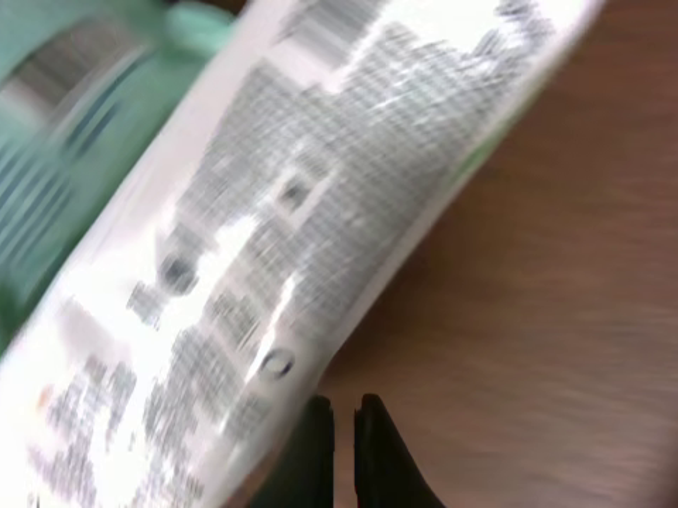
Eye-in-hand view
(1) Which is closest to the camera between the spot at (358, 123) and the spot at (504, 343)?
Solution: In the depth comparison of the spot at (358, 123) and the spot at (504, 343), the closer one is the spot at (358, 123).
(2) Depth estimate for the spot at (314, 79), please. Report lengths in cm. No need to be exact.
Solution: The spot at (314, 79) sits 8 cm from the camera.
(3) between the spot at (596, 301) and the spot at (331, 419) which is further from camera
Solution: Of the spot at (596, 301) and the spot at (331, 419), the camera is farther from the spot at (596, 301).
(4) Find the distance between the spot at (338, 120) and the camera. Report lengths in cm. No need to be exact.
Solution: The range from the camera to the spot at (338, 120) is 8 cm.
